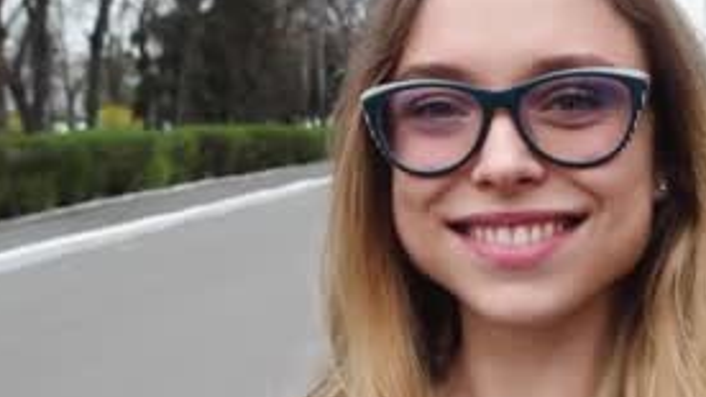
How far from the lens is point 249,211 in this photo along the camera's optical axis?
67.7 ft

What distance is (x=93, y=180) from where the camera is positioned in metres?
21.3

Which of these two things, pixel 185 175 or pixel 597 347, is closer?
pixel 597 347

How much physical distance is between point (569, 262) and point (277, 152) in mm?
34768

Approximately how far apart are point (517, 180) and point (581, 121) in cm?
11

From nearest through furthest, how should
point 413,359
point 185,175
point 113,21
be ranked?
point 413,359 < point 185,175 < point 113,21

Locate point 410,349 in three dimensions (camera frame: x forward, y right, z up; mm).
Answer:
(1758, 83, -218)

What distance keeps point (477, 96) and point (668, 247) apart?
345mm

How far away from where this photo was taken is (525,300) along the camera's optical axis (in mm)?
1478

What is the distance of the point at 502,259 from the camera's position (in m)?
1.48

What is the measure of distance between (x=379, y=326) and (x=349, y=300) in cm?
8

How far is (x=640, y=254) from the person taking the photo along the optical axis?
5.06 feet

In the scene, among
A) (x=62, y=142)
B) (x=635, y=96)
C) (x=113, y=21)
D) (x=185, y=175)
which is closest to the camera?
(x=635, y=96)

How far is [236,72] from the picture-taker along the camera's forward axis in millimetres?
45710

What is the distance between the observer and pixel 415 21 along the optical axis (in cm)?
159

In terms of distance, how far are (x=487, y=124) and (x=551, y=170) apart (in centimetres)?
10

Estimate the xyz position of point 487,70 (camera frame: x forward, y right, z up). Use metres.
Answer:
(1.48, 0.16, 0.16)

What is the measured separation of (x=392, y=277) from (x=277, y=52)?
45.9m

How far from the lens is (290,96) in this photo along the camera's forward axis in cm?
5256

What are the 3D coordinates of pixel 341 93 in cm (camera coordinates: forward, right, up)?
(181, -2, 15)

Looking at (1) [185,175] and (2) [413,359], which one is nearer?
(2) [413,359]

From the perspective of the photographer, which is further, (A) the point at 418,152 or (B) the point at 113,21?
(B) the point at 113,21

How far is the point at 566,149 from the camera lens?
1.46 metres
